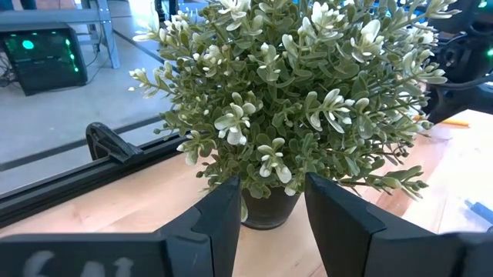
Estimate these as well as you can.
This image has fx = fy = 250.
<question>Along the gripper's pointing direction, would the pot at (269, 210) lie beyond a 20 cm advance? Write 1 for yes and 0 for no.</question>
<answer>0</answer>
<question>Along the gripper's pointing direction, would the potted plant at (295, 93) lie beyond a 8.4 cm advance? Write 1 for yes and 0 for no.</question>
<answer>0</answer>
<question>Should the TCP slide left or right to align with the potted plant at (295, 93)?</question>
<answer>right</answer>
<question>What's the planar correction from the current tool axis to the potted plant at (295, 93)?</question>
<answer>right 1.5 cm and up 3.4 cm</answer>
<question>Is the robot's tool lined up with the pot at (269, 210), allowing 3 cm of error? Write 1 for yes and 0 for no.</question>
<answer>0</answer>
